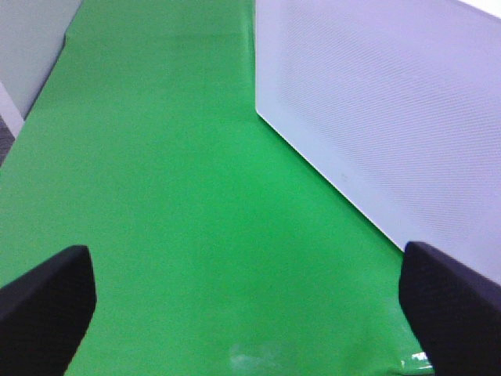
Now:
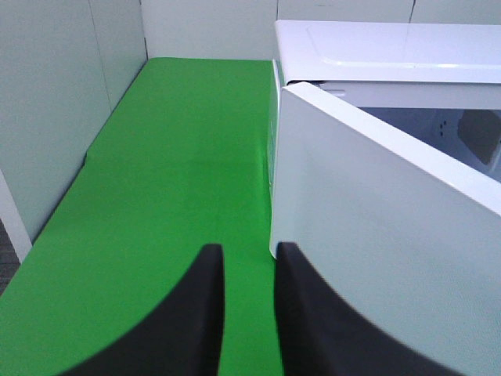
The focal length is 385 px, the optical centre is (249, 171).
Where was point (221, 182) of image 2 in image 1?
[207, 54]
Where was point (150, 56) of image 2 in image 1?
out of view
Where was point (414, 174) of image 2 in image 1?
out of view
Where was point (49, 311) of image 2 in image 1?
[51, 172]
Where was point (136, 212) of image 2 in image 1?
[123, 86]
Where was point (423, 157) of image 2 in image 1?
out of view
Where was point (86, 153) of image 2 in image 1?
[65, 35]
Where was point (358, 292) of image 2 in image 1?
[336, 126]
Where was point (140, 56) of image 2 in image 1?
out of view
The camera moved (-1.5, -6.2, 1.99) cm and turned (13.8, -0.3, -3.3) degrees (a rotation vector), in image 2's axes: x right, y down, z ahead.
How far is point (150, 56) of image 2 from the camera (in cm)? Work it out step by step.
Same point in image 1: out of view, so can't triangulate
Estimated depth ≈ 126.2 cm
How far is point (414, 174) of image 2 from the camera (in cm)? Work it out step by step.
Same point in image 1: out of view, so can't triangulate
Estimated depth ≈ 27.9 cm
